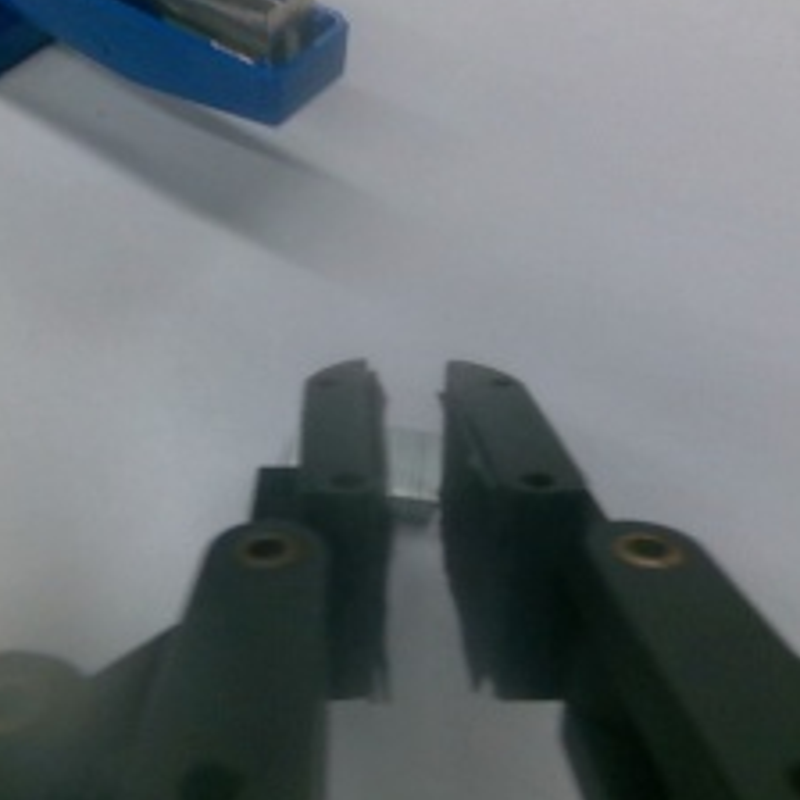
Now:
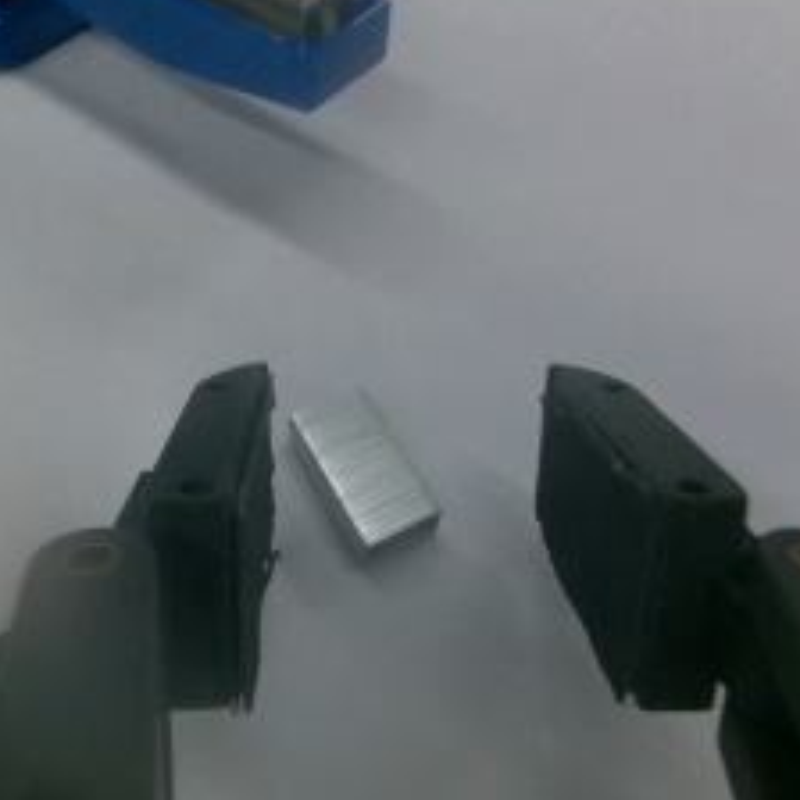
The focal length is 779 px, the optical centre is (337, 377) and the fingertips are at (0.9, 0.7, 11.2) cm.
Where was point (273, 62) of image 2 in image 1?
[241, 82]
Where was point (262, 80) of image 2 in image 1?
[230, 98]
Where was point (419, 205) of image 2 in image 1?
[379, 210]
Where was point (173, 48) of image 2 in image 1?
[144, 67]
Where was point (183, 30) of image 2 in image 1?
[154, 51]
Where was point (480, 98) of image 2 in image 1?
[431, 106]
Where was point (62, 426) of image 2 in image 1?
[63, 432]
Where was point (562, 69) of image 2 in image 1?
[505, 76]
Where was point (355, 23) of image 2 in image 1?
[317, 44]
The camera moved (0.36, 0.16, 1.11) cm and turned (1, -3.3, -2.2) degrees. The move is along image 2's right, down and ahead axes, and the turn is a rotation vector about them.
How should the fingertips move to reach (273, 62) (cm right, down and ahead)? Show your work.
Same point in image 1: (241, 82)
Lens distortion: small
Corrected for the turn = (241, 82) rotated by (-1, 3.3, 2.2) degrees = (298, 96)
Parallax in y = 96 − 62 = 34 px
Pixels from centre = 96 − 377 = -281 px
Depth = (focal length × move down − pixels from centre × move ahead) ÷ parallax = (779 × 0.16 − (-281) × 1.11) ÷ 34 = (124.64 − (-311.91)) ÷ 34 = 436.55 ÷ 34 = 12.8 cm
Right of the camera = (x − centre x) × depth ÷ focal length = (273 − 337) × 12.8 ÷ 779 = -1.1 cm
Down from the camera = (y − centre y) × depth ÷ focal length = (62 − 377) × 12.8 ÷ 779 = -5.2 cm
Offset = (right, down, depth) − fingertips = (-1.1, -5.2, 12.8) − (0.9, 0.7, 11.2) = (-2.0, -5.9, 1.6) cm
Between the fingers? no
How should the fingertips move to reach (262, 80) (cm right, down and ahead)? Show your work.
Same point in image 1: (230, 98)
Lens distortion: small
Corrected for the turn = (230, 98) rotated by (-1, 3.3, 2.2) degrees = (286, 112)
Parallax in y = 112 − 80 = 32 px
Pixels from centre = 112 − 377 = -265 px
Depth = (focal length × move down − pixels from centre × move ahead) ÷ parallax = (779 × 0.16 − (-265) × 1.11) ÷ 32 = (124.64 − (-294.15)) ÷ 32 = 418.79 ÷ 32 = 13.1 cm
Right of the camera = (x − centre x) × depth ÷ focal length = (262 − 337) × 13.1 ÷ 779 = -1.3 cm
Down from the camera = (y − centre y) × depth ÷ focal length = (80 − 377) × 13.1 ÷ 779 = -5.0 cm
Offset = (right, down, depth) − fingertips = (-1.3, -5.0, 13.1) − (0.9, 0.7, 11.2) = (-2.2, -5.7, 1.9) cm
Between the fingers? no
